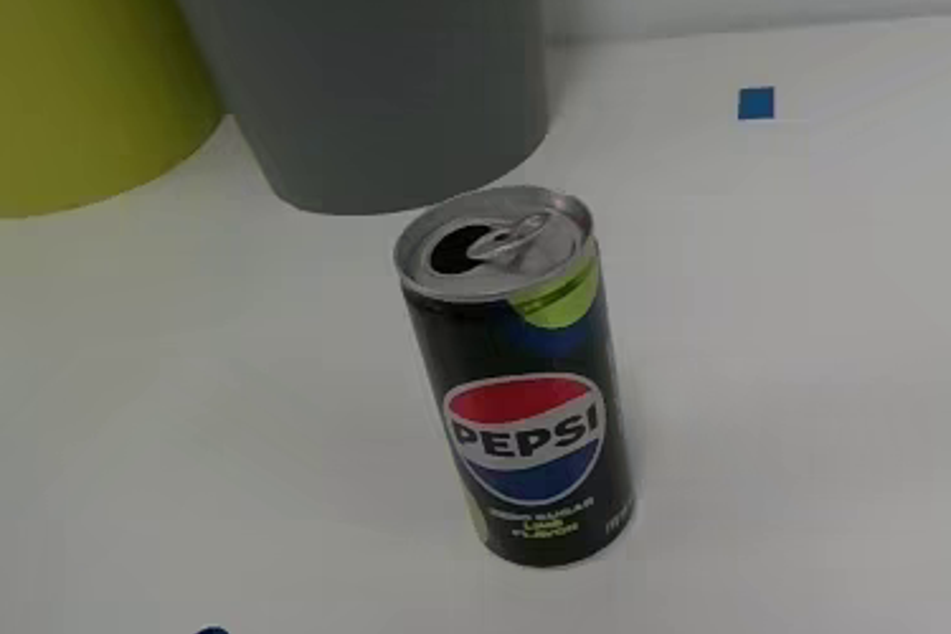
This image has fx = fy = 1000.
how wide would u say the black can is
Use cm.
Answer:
4.8 cm
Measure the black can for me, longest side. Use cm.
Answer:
11.2 cm
